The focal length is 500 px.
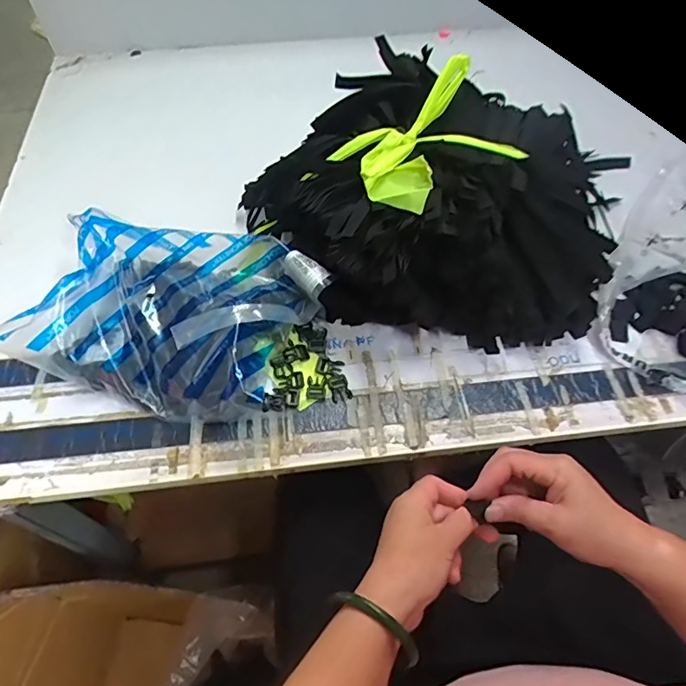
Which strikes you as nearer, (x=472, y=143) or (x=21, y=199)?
(x=472, y=143)

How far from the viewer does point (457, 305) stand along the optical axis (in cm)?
56.9

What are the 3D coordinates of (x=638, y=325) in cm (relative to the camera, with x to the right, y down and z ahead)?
(37.4, -2.2, 62.8)

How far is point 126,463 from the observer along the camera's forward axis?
1.721 ft

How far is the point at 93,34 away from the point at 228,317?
809mm

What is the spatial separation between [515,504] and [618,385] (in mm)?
268

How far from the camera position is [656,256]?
622mm

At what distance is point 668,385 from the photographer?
1.869 feet

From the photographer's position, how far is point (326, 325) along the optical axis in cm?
61.5

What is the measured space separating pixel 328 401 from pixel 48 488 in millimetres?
304

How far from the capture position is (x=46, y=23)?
3.167ft

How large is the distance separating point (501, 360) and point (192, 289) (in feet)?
1.214

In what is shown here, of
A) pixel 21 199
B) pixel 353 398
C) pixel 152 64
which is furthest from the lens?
pixel 152 64

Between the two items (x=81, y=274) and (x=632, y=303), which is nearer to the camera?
(x=81, y=274)

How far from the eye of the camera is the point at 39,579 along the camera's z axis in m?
0.934

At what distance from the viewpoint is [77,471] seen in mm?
520

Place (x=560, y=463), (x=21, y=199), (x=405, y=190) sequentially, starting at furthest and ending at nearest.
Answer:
1. (x=21, y=199)
2. (x=405, y=190)
3. (x=560, y=463)

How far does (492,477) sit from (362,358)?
9.31 inches

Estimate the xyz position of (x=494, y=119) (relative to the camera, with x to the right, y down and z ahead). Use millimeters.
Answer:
(169, -249, 554)

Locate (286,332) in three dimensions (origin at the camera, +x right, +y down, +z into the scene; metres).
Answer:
(-0.067, -0.013, 0.583)

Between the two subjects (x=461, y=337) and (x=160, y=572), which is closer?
(x=461, y=337)

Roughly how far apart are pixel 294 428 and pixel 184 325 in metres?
0.161

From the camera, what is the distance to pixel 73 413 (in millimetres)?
558
